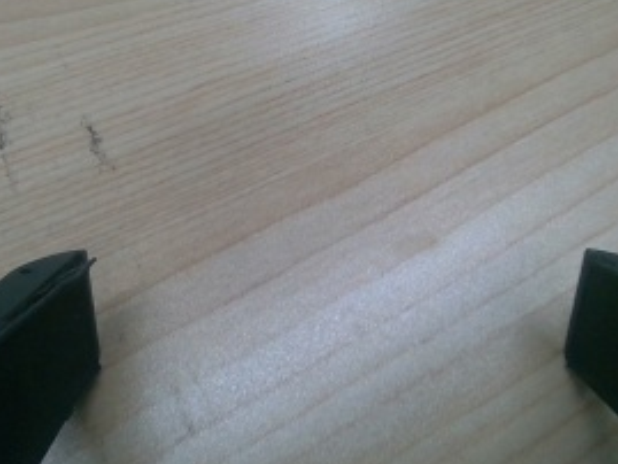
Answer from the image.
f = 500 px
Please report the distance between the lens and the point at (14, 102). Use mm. Depth: 123 mm.
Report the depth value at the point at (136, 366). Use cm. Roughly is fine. Its depth is about 9 cm.
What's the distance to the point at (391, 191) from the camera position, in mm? Close to 116 mm.
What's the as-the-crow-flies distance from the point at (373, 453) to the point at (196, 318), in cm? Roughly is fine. Looks like 4 cm.
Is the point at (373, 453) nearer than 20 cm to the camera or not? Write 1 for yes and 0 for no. 1
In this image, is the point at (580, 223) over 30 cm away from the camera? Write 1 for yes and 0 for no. 0
